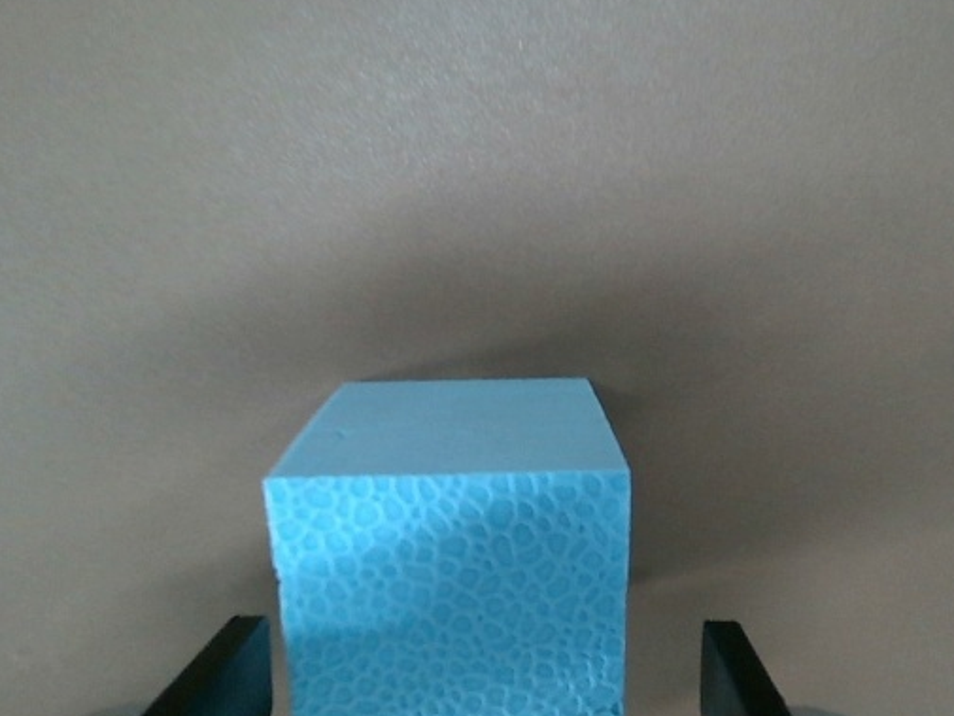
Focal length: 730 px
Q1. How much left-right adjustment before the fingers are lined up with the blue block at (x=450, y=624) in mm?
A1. 4 left

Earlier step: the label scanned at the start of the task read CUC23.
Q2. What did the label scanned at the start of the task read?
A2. The label read CUC23.

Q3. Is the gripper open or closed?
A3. The gripper is open.

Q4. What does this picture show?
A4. It shows a blue block with a pebbled pattern on one face, sitting on a plain greyish-brown surface between two dark gripper fingers.

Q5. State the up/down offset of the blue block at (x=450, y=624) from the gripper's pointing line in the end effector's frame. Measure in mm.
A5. 21 up

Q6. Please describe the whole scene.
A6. A light blue block rests on a plain greyish-brown surface, with one smooth face and one face covered in a bubbly, cell-like texture. The dark tips of two gripper fingers can be seen at the bottom, one on either side of the block. Soft shadows fall on the surface around it, and the rest of the surface is empty.

